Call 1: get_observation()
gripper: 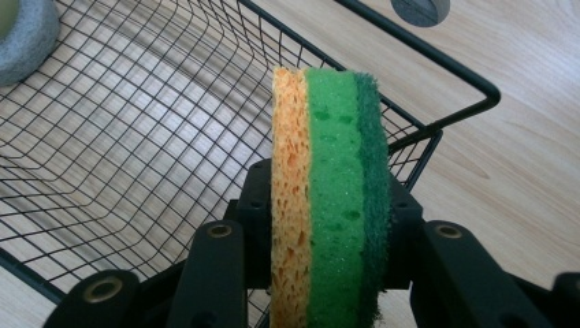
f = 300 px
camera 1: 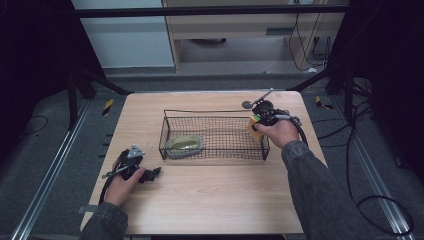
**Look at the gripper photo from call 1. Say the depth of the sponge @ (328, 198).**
6.4 cm

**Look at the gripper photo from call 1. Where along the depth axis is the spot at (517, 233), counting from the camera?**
20.9 cm

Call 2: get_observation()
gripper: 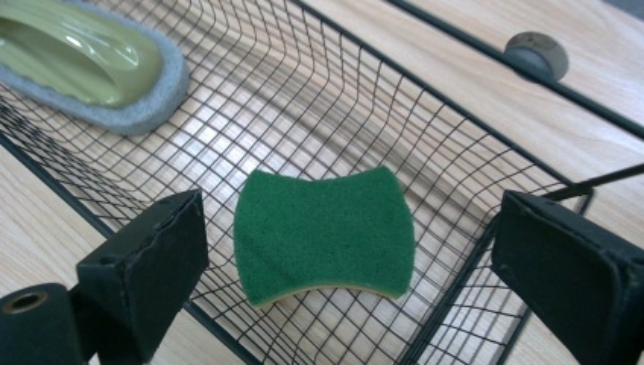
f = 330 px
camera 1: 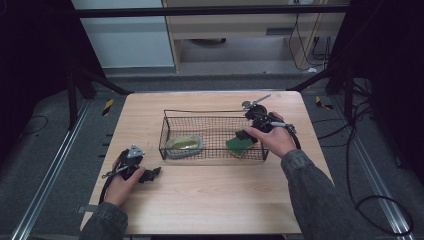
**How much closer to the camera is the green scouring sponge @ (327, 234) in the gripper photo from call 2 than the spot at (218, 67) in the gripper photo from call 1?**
2.9 cm

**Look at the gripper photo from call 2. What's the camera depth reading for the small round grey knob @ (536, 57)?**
27.5 cm

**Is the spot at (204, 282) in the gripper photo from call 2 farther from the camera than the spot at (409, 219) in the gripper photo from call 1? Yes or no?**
yes

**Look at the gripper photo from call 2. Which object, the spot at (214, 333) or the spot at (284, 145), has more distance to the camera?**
the spot at (284, 145)

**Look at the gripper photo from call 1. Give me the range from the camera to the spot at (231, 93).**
20.9 cm

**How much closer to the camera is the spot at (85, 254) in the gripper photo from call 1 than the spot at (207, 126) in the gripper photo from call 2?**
5.3 cm

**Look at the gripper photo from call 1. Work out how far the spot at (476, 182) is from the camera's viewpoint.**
21.3 cm

